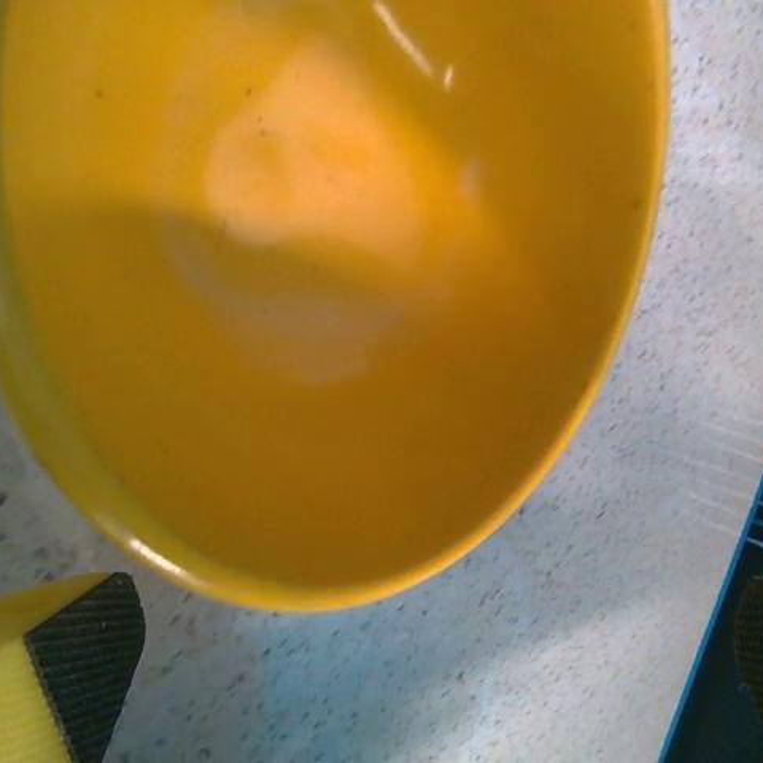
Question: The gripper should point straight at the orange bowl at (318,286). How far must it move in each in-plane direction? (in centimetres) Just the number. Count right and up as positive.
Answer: -2.5, 3.2

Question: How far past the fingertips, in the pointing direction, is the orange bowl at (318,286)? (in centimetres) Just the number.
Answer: 5.5

